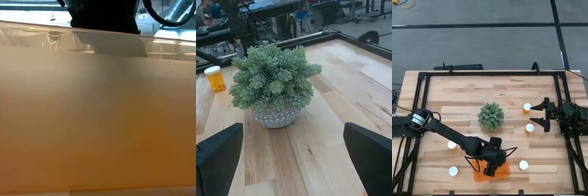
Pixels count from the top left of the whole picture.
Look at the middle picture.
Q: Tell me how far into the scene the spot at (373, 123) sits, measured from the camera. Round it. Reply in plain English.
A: The camera sees the spot at (373, 123) at a depth of 30 centimeters.
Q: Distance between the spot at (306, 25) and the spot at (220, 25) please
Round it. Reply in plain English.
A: Measured point to point, the spot at (306, 25) and the spot at (220, 25) are 290 centimeters apart.
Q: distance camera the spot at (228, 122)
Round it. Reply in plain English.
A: From the viewpoint of this photo, the spot at (228, 122) is 36 centimeters away.
